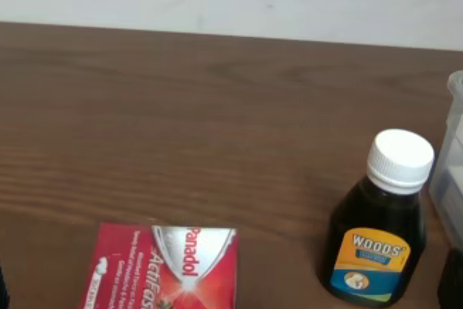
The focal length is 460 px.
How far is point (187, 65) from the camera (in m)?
0.546
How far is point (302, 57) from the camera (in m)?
0.575
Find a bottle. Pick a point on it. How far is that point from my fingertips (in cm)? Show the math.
Where the fingertips would meet: at (207, 275), depth ≈ 9.5 cm
Bottle: at (375, 230), depth ≈ 24.6 cm
Forward = object depth - fingertip depth = 24.6 - 9.5 = 15.1 cm
Right of the fingertips ≈ 8.9 cm
Down from the fingertips ≈ 3.0 cm
Distance = sqrt(forward^2 + right^2 + down^2) = sqrt(15.1^2 + 8.9^2 + 3.0^2) = 17.8 cm
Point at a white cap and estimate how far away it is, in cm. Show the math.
Location: (401, 155)
Edge pixels: (389, 192), (409, 131)
Apparent size = sqrt((409 - 389)^2 + (192 - 131)^2) = 64 px
Actual size ≈ 3.4 cm
Depth = focal length * actual size / apparent size = 460 * 3.4 / 64 = 24.4 cm
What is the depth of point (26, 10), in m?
0.629
